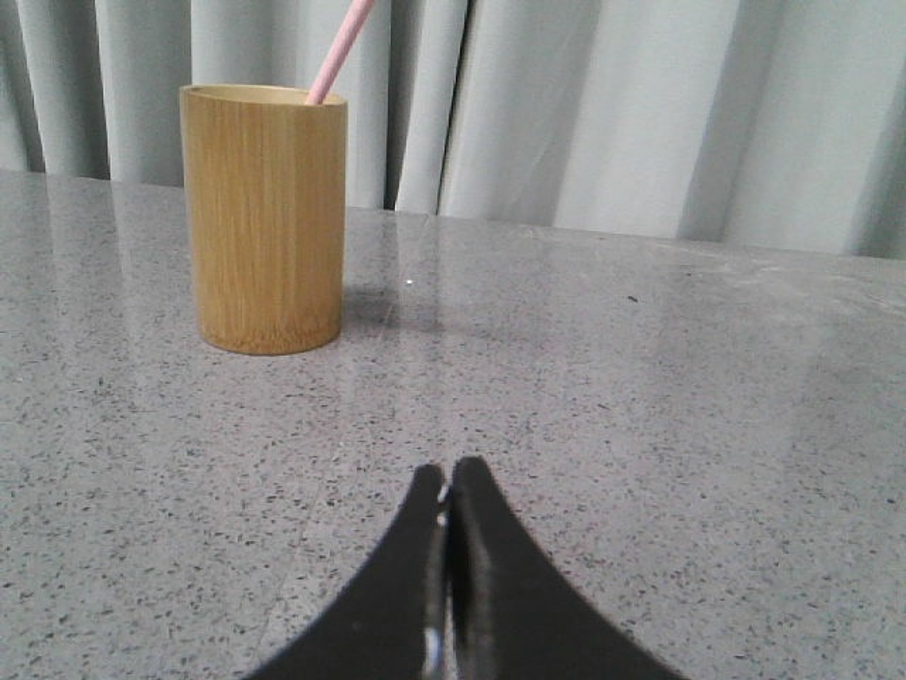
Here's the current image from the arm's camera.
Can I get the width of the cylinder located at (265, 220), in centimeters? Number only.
7.5
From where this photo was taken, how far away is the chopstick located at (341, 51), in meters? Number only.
0.316
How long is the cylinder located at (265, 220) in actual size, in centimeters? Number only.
14.7
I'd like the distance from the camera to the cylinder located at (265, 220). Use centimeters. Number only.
33.4
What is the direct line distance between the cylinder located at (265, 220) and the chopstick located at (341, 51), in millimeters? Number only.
85
